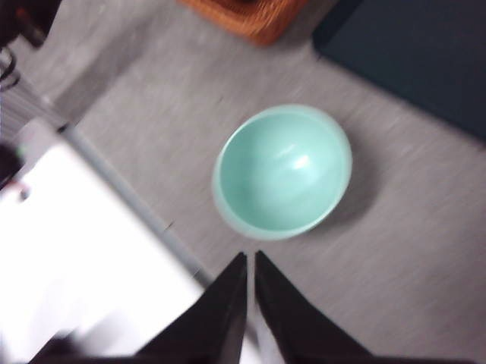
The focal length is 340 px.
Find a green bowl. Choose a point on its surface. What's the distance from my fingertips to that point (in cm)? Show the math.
Where the fingertips would meet: pixel (251, 263), depth ≈ 12.3 cm
Green bowl: pixel (283, 171), depth ≈ 35.4 cm
Forward = object depth − fingertip depth = 35.4 − 12.3 = 23.1 cm
Right of the fingertips ≈ 3.5 cm
Down from the fingertips ≈ -4.0 cm
Distance = √(forward² + right² + down²) = √(23.1² + 3.5² + (-4.0)²) = 23.7 cm
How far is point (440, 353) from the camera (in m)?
0.265
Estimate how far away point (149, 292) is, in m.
0.356
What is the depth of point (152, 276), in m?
0.361
